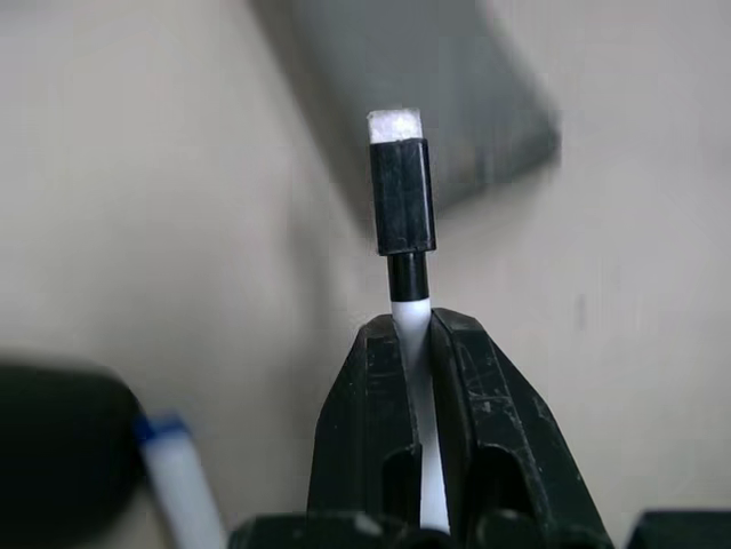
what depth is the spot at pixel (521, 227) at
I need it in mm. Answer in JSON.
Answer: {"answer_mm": 150}
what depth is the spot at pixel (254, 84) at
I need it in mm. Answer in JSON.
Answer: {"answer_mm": 168}
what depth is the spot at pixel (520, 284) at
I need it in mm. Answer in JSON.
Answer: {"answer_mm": 148}
